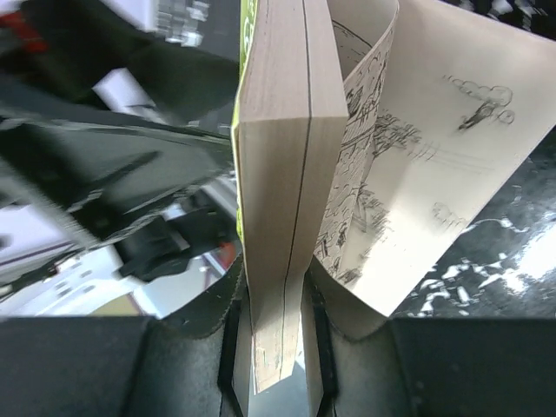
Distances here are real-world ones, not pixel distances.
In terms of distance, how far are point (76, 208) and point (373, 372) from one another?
15.7 cm

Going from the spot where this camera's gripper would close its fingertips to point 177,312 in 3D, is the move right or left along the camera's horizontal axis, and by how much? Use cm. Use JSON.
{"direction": "left", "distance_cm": 2.3}

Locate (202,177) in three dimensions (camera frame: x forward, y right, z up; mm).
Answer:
(167, -38, 17)

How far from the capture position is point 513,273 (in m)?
0.244

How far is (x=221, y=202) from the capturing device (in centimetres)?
49.5

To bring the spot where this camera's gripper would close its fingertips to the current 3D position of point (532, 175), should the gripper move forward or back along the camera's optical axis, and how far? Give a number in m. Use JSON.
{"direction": "forward", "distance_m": 0.071}

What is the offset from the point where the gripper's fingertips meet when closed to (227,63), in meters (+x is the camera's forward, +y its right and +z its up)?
(0.075, -0.034, 0.117)

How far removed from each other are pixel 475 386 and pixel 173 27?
52.8 centimetres

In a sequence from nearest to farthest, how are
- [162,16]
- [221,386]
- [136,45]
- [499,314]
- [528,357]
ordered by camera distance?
[528,357] → [221,386] → [136,45] → [499,314] → [162,16]

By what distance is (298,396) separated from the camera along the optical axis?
1.602 ft

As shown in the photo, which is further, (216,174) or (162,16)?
(162,16)

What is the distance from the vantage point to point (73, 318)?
0.034 m

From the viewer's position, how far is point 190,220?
0.468 metres

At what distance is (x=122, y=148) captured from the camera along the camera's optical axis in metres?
0.152

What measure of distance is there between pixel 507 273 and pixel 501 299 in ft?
0.074

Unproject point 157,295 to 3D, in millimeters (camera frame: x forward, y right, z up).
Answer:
(787, -287, -194)

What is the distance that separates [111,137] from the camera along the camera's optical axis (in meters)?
0.148

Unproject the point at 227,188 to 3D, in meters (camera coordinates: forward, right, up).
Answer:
(0.474, -0.076, 0.032)

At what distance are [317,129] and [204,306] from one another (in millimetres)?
51

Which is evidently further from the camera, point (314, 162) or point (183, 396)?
point (314, 162)

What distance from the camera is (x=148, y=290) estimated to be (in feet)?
2.703

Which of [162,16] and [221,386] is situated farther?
[162,16]

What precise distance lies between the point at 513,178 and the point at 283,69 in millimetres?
212

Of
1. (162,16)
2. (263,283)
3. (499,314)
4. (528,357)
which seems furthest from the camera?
(162,16)

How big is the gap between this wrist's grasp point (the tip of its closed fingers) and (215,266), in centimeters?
42.2

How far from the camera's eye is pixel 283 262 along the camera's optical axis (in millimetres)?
111

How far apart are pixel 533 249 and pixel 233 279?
0.742ft
